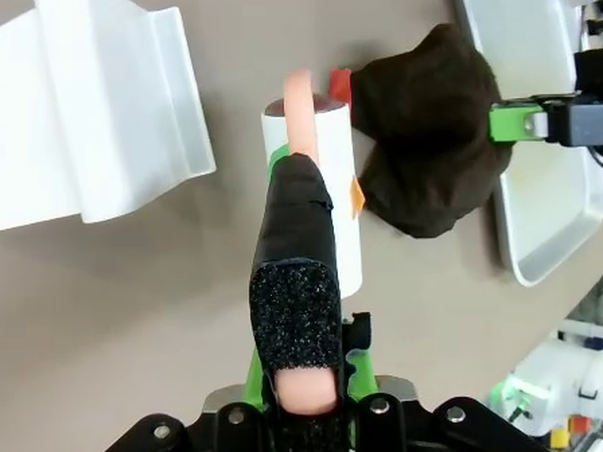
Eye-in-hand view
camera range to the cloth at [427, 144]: 13.3 inches
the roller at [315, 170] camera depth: 6.2 inches
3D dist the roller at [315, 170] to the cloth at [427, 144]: 8.1 inches
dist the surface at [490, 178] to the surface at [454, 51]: 3.7 inches
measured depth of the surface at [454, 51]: 12.0 inches
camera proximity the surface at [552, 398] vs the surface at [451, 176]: the surface at [451, 176]
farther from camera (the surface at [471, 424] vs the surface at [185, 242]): the surface at [185, 242]
